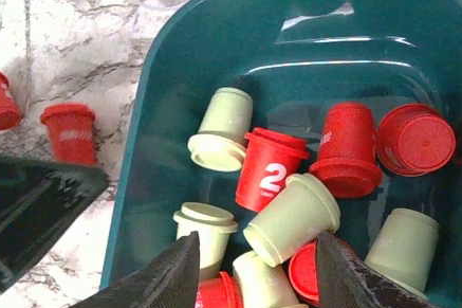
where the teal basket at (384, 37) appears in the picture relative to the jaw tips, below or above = above
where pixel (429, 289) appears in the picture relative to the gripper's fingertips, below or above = below
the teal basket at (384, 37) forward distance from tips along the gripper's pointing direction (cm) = 12.4
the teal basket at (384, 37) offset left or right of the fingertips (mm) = right by 70
